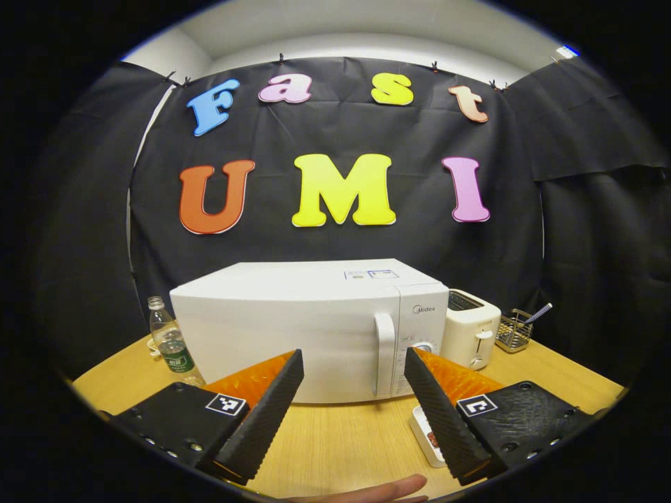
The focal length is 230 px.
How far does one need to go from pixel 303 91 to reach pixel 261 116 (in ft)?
0.73

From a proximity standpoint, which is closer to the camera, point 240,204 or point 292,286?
point 292,286

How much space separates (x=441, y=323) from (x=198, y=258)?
2.514ft

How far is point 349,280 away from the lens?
0.34 meters

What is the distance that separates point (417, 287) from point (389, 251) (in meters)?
0.46

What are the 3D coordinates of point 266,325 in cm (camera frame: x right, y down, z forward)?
(-8.9, 10.6, 26.1)

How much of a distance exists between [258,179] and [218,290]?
0.56m

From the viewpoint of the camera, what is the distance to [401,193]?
73.1cm

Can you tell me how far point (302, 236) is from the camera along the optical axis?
2.386 feet

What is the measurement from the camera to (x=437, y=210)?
2.311 ft

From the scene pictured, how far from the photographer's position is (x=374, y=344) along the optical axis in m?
0.27

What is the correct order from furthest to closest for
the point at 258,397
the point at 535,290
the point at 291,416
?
the point at 535,290, the point at 291,416, the point at 258,397

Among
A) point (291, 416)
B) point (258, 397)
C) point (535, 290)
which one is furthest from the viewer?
point (535, 290)

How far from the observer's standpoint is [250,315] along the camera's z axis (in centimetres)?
25.8

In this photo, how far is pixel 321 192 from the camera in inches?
28.54

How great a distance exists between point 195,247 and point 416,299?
0.74 metres

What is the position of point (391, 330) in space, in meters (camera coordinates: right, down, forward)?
(0.066, 0.109, 0.251)

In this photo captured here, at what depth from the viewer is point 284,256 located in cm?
72.1

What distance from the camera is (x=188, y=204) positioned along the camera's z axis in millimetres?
678

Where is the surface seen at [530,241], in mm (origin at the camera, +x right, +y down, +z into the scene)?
(768, -50, 636)

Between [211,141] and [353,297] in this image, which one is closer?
[353,297]

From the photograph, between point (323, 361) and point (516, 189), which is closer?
point (323, 361)

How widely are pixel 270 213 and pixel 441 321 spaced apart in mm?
627
